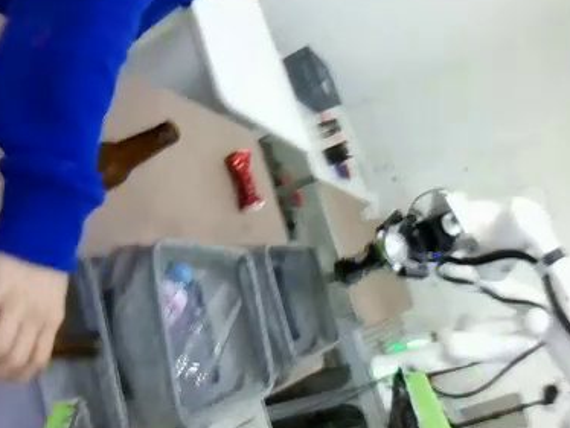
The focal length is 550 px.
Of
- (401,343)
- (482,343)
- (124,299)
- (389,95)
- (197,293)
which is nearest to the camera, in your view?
(124,299)

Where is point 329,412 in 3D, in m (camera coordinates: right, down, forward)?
(0.227, 0.935, 2.513)

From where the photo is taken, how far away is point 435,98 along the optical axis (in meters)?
3.602

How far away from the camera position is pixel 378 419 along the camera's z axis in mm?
1975

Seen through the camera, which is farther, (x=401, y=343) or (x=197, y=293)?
(x=401, y=343)

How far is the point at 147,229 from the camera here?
795 millimetres

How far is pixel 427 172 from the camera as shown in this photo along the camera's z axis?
3607mm

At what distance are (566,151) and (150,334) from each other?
3376 mm

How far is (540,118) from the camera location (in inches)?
130.93

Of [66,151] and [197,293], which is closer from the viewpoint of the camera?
[66,151]

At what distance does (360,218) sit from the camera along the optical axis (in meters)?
2.429

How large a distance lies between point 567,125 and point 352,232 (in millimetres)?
1967

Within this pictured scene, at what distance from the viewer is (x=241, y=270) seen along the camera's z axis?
845 millimetres

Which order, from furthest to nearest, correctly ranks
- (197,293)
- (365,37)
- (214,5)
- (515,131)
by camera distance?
(515,131) > (365,37) > (214,5) > (197,293)

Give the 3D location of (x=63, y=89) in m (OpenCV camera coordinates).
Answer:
(-0.171, -0.100, 0.402)

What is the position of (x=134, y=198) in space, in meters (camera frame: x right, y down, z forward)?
(-0.220, -0.024, 0.795)

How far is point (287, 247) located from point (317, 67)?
4.476 feet

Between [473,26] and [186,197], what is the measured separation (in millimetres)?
2824

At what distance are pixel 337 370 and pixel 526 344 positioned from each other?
2.451 feet

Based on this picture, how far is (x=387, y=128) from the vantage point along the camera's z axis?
3727 mm

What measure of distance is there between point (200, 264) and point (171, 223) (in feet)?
0.361

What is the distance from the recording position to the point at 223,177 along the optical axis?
1.110 m

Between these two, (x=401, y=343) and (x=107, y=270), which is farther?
(x=401, y=343)
